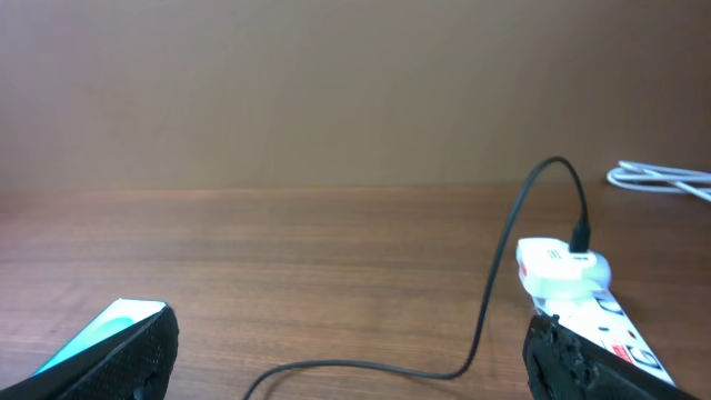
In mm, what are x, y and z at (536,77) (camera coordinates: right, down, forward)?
(275, -182, 535)

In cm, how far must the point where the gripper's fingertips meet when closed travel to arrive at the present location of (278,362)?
25.2

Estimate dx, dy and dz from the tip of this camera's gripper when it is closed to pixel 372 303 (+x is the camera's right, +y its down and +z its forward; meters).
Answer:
(0.022, 0.073, 0.277)

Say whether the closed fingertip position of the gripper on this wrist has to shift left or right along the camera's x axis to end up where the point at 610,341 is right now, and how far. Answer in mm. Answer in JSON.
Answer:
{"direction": "right", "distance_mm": 200}

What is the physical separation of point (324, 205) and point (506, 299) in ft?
1.041

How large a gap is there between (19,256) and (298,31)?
0.526 metres

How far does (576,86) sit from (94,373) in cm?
63.6

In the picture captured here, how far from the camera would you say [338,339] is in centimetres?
33.2

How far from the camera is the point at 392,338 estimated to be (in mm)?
328

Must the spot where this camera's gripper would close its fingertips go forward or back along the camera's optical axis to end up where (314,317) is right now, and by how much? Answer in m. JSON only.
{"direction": "forward", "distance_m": 0.266}

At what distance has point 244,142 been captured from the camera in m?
0.646

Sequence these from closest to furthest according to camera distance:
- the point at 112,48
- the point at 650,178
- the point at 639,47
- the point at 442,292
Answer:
the point at 442,292
the point at 639,47
the point at 650,178
the point at 112,48

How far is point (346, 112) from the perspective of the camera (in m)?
0.598

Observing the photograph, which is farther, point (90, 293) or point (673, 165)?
point (673, 165)

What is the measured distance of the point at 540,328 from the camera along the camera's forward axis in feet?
0.289

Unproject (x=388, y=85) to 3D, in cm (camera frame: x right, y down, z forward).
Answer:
(5.7, -18.0, 56.8)

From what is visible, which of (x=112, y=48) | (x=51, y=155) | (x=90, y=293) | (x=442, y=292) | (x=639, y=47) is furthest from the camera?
(x=51, y=155)

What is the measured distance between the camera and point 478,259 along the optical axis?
42.7 centimetres

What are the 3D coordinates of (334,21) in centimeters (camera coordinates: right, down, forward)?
(-2.5, -26.6, 53.7)

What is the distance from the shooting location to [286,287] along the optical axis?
407mm

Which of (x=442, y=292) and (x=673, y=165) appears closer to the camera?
(x=442, y=292)

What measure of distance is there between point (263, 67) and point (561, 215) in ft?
1.654

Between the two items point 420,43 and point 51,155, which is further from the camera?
point 51,155

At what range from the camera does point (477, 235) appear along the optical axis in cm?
47.6

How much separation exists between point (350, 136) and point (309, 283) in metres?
0.292

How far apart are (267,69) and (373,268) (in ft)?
1.211

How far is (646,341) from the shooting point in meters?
0.303
